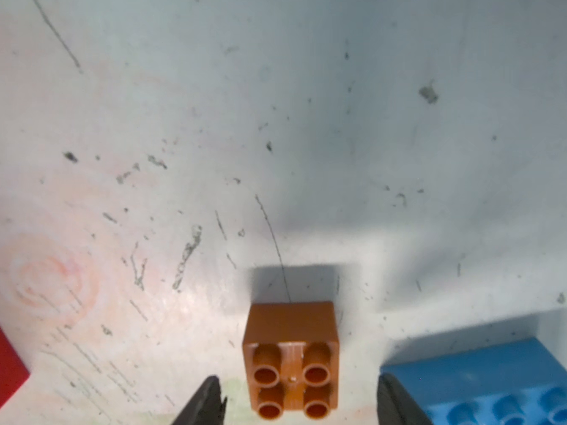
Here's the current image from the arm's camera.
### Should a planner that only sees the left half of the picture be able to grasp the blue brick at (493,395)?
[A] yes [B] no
B

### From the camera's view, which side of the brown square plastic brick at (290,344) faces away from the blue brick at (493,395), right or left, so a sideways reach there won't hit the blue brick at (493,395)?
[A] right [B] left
B

